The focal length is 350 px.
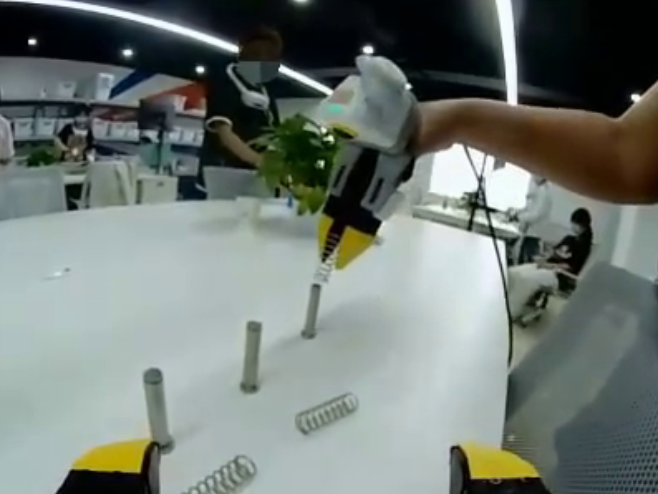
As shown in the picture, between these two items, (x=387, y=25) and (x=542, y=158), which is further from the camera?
(x=387, y=25)

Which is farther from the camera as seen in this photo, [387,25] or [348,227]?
[387,25]

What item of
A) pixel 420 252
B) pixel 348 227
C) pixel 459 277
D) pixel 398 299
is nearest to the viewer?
pixel 348 227

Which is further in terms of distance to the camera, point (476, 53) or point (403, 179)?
point (476, 53)

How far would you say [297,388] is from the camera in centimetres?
27.7

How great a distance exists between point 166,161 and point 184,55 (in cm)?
170.0

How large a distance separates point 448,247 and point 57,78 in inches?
191.64

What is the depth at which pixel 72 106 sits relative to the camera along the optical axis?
11.139 feet

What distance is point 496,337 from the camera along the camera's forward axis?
1.467 ft

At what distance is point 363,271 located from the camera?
27.03 inches

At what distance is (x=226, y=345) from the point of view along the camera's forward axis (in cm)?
32.5

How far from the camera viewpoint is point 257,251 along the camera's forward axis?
71.1 cm

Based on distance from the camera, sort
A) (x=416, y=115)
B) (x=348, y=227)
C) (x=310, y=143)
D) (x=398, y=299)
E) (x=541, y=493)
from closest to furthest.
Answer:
(x=541, y=493) < (x=416, y=115) < (x=348, y=227) < (x=398, y=299) < (x=310, y=143)

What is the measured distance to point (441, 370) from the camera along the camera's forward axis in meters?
0.340

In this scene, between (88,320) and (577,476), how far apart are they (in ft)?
1.525

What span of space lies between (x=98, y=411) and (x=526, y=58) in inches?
178.80

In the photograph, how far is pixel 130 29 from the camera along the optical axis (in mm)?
3488

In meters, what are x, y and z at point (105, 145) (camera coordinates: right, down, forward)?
(-2.902, -1.427, 3.805)

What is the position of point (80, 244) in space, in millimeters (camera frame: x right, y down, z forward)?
(-501, -19, 582)

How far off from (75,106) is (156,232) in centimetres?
434.9

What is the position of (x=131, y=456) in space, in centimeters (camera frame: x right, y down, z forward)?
(-5.7, 5.9, 7.6)

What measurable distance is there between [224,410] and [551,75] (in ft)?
15.532

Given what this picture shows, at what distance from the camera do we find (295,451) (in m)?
0.204
